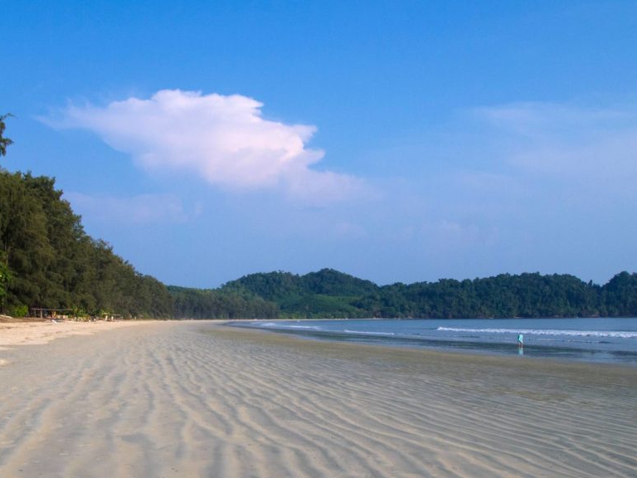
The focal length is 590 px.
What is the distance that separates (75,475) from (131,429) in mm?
1747

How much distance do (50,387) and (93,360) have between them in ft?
17.6

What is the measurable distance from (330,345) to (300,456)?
23242 mm

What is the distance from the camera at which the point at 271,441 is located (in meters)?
5.54

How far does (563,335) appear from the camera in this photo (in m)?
51.3

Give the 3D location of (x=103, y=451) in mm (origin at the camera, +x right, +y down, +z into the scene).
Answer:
(-1836, 1809, 5031)

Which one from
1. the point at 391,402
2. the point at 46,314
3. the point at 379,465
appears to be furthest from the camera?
the point at 46,314

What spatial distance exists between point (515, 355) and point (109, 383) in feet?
61.2

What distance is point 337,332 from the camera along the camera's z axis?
189 ft

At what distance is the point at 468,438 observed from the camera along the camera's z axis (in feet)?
19.5

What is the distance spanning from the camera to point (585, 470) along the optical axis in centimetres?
477

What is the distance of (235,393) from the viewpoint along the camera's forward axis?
29.2 ft

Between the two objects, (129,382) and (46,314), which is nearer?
(129,382)

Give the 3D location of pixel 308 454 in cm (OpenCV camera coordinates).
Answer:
(-8, 186, 506)

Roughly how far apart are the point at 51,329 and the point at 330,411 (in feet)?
113

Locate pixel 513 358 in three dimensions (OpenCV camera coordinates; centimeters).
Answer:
(734, 450, 2184)

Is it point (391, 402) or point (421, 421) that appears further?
point (391, 402)

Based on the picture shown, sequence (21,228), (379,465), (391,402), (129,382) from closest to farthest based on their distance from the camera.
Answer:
(379,465) < (391,402) < (129,382) < (21,228)

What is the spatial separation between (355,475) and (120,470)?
176 centimetres

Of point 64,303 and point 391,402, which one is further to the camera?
point 64,303

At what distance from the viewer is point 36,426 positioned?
6.00 meters

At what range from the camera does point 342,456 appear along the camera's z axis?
199 inches

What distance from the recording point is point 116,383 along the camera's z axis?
974 centimetres
